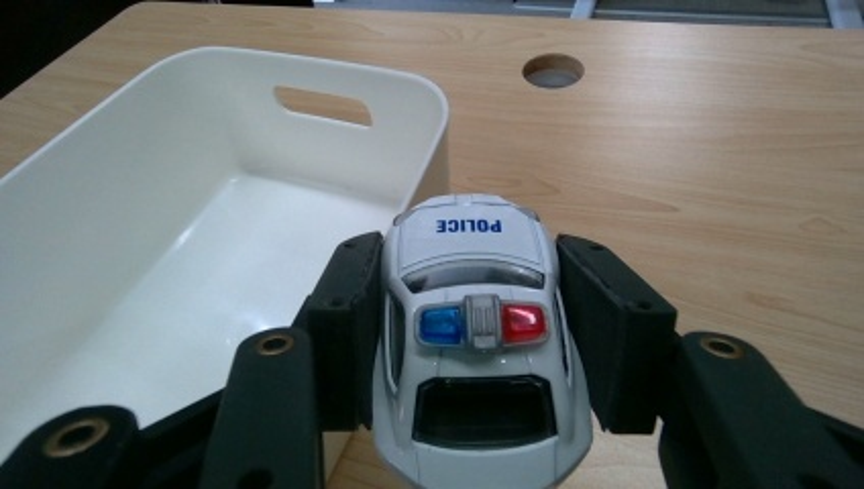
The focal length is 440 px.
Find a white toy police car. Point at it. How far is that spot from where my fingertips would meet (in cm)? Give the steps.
Where the fingertips would meet: at (466, 269), depth ≈ 11.2 cm
White toy police car: at (481, 408), depth ≈ 7.7 cm
Ahead = object depth - fingertip depth = 7.7 - 11.2 = -3.5 cm
Right of the fingertips ≈ 0.0 cm
Down from the fingertips ≈ 2.2 cm
Total distance = sqrt(ahead^2 + right^2 + down^2) = sqrt((-3.5)^2 + 0.0^2 + 2.2^2) = 4.1 cm
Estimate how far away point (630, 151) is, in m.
0.30
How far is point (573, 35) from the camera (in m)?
0.39
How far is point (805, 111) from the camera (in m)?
0.30
